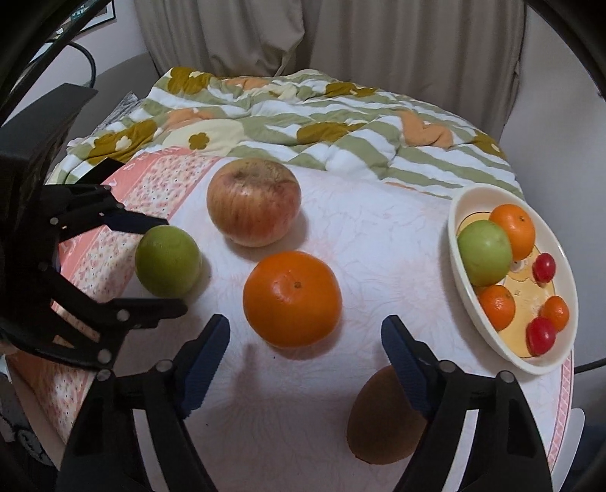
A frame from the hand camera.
[request] Which one is deeper in the image, the bowl or the kiwi? Use a full sentence.
[reply] Between the kiwi and the bowl, the greater distance from the camera belongs to the bowl.
[request] open gripper how much for the orange at (293, 303)? Use a full sentence.
[reply] A grasp on the orange at (293, 303) requires a jaw opening of about 2.2 inches.
[request] Need depth of the green-striped quilt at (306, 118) from the camera. Use a full sentence.
[reply] From the viewpoint of this photo, the green-striped quilt is 25.4 inches away.
